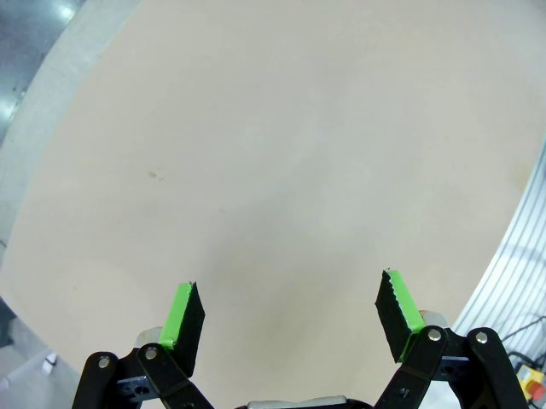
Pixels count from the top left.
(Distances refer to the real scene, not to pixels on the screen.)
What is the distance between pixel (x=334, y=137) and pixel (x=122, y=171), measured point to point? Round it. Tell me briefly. The 3D distance between pixel (x=334, y=137) and pixel (x=122, y=171) comes to 26 centimetres.
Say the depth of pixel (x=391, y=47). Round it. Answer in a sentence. In this image, the depth of pixel (x=391, y=47) is roughly 34 centimetres.
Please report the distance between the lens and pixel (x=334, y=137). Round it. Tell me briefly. The z-distance from the camera to pixel (x=334, y=137) is 35 centimetres.
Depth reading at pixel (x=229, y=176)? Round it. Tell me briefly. Pixel (x=229, y=176) appears at a camera distance of 35 centimetres.
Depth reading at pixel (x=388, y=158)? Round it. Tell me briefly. The depth at pixel (x=388, y=158) is 35 centimetres.
